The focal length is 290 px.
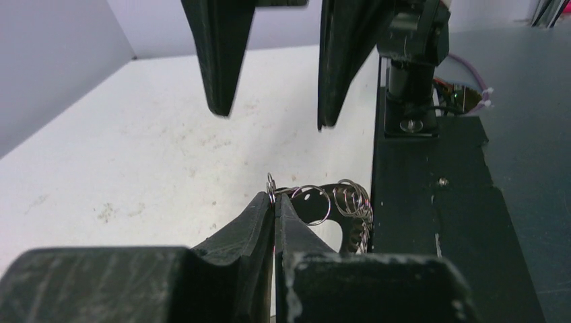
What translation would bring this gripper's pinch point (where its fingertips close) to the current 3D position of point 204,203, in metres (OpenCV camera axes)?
(-0.099, 0.033, 0.232)

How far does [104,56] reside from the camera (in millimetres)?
808

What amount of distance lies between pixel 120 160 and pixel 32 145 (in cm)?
25.3

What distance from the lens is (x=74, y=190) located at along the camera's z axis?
453mm

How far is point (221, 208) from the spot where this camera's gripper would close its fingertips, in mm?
236

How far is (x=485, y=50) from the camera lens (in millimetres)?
533

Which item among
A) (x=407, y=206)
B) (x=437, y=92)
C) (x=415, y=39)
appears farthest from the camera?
(x=437, y=92)

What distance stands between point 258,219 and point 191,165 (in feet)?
1.20

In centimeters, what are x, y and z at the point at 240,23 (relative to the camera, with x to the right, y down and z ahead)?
(-2.3, -7.4, 15.2)

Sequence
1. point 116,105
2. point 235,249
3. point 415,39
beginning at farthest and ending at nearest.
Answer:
point 116,105, point 415,39, point 235,249

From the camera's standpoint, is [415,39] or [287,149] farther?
[287,149]

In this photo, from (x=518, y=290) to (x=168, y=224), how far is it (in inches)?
14.44

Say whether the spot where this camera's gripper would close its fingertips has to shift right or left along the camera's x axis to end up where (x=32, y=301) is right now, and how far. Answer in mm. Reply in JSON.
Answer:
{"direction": "left", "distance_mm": 21}

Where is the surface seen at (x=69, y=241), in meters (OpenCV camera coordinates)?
(-0.279, 0.100, 0.375)

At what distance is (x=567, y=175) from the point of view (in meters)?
0.31

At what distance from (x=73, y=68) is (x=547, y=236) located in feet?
3.12

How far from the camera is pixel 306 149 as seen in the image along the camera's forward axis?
0.42 metres

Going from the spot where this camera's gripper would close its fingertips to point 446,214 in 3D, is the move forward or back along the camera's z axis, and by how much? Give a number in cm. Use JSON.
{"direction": "forward", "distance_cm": 15.8}

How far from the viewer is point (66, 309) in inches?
1.17

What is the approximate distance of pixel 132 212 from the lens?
0.39 metres

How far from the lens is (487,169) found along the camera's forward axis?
0.34m

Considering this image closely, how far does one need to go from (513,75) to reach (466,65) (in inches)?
2.85

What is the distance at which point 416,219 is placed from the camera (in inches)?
12.17

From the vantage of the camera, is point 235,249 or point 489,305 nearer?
point 235,249

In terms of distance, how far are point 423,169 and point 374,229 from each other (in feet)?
0.35

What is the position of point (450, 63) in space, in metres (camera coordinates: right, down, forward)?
(0.305, -0.185, 0.527)

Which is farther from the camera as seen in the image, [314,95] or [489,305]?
[314,95]
